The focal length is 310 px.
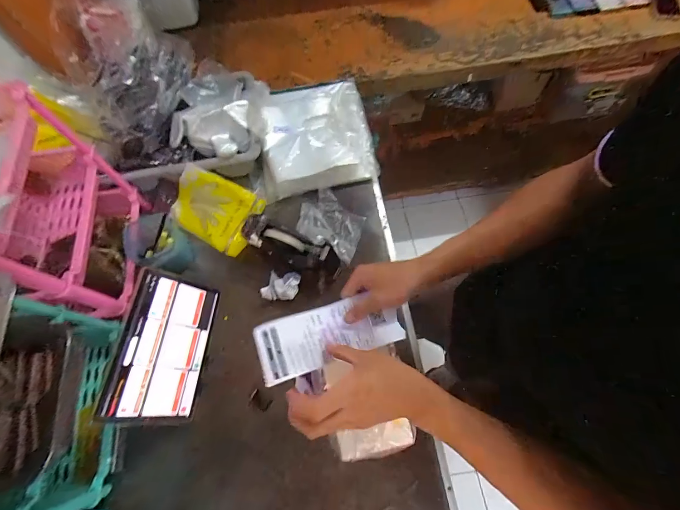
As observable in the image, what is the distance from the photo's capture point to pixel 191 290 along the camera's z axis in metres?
0.623

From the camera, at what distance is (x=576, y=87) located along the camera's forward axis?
1314 mm

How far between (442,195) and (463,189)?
10.7 cm

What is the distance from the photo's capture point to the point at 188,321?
0.608 meters

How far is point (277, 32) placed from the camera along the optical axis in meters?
1.044

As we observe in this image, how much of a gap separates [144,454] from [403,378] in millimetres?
548

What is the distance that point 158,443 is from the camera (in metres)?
0.601

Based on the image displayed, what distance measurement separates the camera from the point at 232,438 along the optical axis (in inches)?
22.56

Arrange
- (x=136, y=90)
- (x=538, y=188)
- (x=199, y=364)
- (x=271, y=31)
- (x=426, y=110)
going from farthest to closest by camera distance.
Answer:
1. (x=426, y=110)
2. (x=271, y=31)
3. (x=136, y=90)
4. (x=199, y=364)
5. (x=538, y=188)

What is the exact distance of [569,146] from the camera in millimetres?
1568

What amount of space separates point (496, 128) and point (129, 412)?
1.791m

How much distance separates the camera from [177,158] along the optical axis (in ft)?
2.268

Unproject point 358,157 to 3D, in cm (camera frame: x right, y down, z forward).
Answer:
(4.5, -23.5, 74.3)

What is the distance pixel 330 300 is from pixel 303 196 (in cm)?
27.3

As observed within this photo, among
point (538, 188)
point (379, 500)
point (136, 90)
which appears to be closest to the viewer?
point (538, 188)

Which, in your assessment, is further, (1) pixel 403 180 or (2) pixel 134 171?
(1) pixel 403 180

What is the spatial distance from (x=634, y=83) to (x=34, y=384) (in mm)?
2076

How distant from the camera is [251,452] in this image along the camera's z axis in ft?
1.867

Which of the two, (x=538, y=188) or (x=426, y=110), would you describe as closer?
(x=538, y=188)

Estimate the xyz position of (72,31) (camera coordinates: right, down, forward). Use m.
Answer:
(-0.653, -0.546, 0.752)

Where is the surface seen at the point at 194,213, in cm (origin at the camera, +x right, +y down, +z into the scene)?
(-34.6, -9.8, 73.2)

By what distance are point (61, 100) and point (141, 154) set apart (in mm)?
209

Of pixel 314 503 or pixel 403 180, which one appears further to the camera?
pixel 403 180
